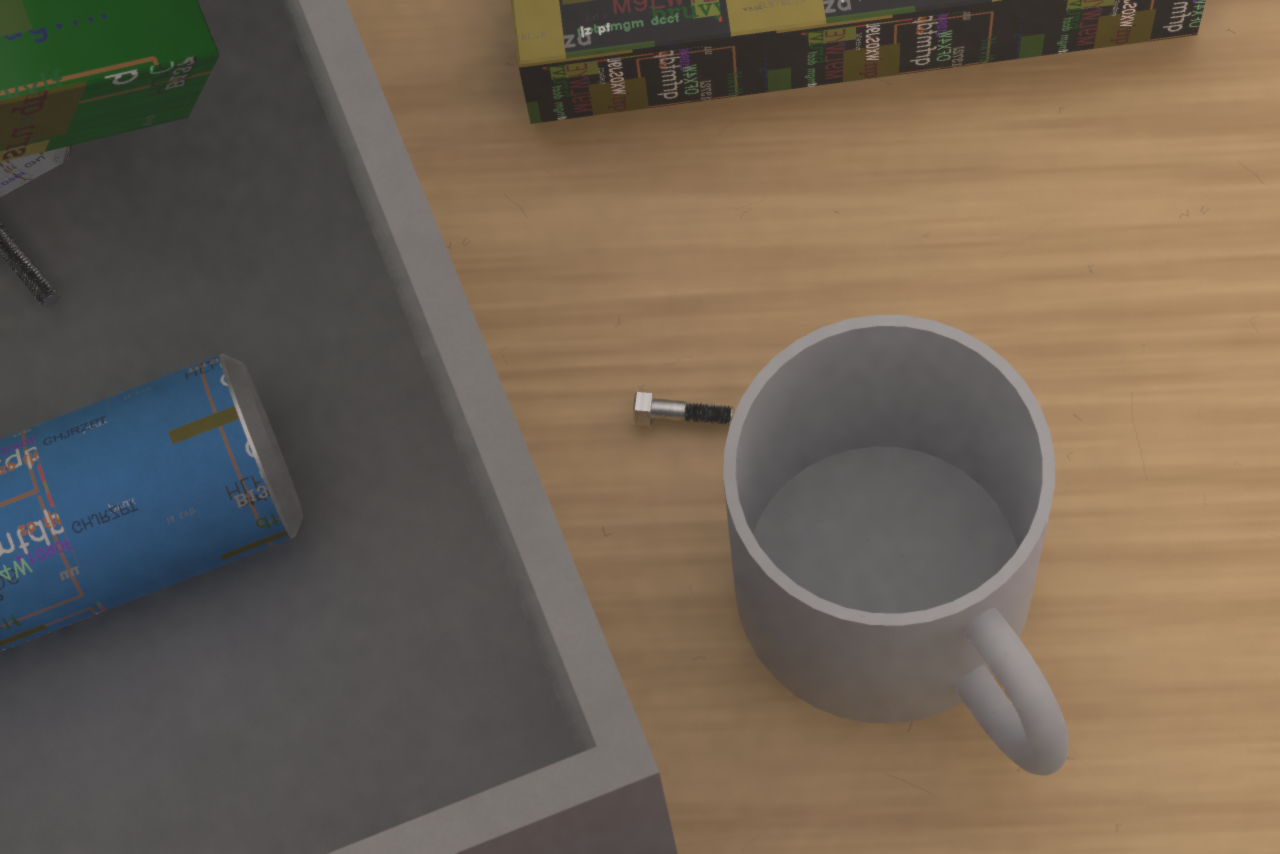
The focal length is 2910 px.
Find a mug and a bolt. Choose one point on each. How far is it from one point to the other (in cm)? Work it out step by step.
Mug: at (895, 523), depth ~ 79.2 cm
Bolt: at (676, 410), depth ~ 80.4 cm
Difference across the image ~ 6.7 cm
Depth difference = 80.4 - 79.2 = 1.2 cm
Straight-line distance = sqrt(difference across the image**2 + depth difference**2) = sqrt(6.7**2 + 1.2**2) = 6.8 cm
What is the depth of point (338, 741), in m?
0.781
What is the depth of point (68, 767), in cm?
78.3
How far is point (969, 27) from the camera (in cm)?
82.2
